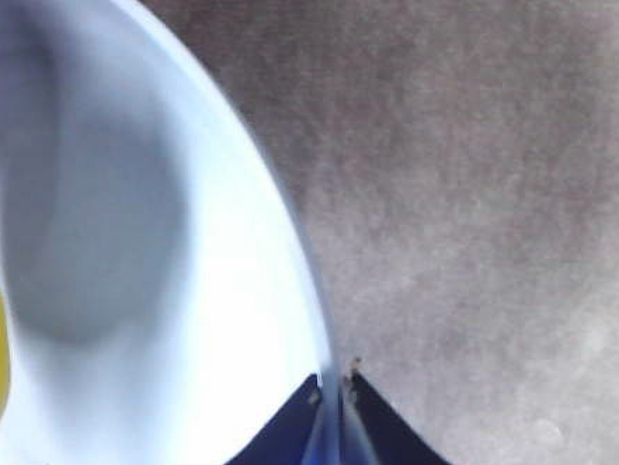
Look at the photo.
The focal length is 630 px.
Say the depth of the spot at pixel [438, 380]. Roughly is fine. Answer in a sentence.
Answer: That's 9 inches.
Need to know how much deeper the spot at pixel [433, 2] is than the spot at pixel [177, 412]. Roughly is fine. Tell me briefly.
Answer: Close to 2 inches.
I'm wondering how far the spot at pixel [438, 380] is from the spot at pixel [177, 412]. Roughly is fine. Tell me briefly.
Answer: Approximately 4 inches.
How far into the scene is the spot at pixel [374, 304], counting from the camera? Roughly is fine. Answer in a sentence.
Answer: Its depth is about 9 inches.
Say how far the spot at pixel [433, 2] is from the spot at pixel [374, 304]. Roughly is fine. Tell me briefly.
Answer: About 4 inches.
